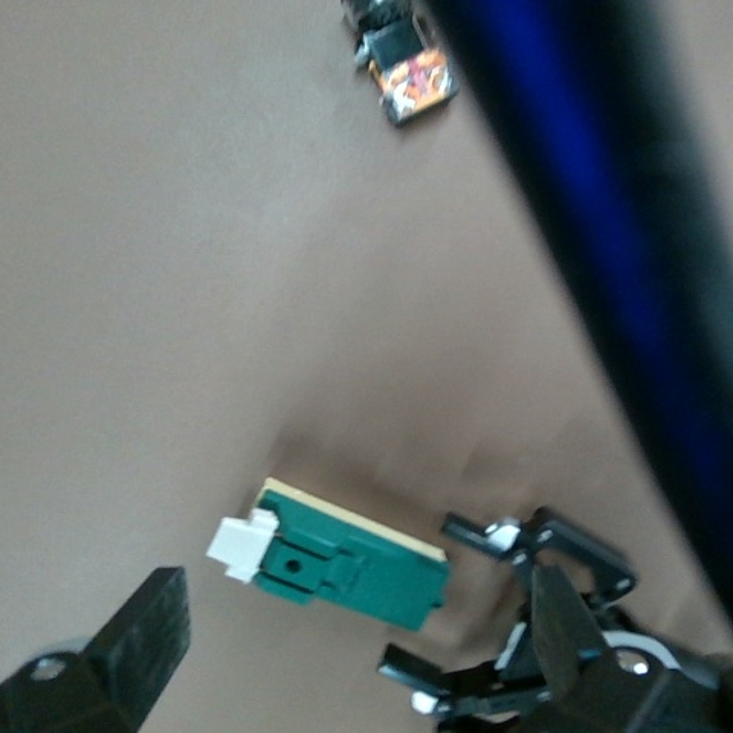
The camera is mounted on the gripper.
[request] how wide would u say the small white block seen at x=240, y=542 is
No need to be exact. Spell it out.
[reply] One inch
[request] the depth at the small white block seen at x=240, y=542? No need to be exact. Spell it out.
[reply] Twelve inches
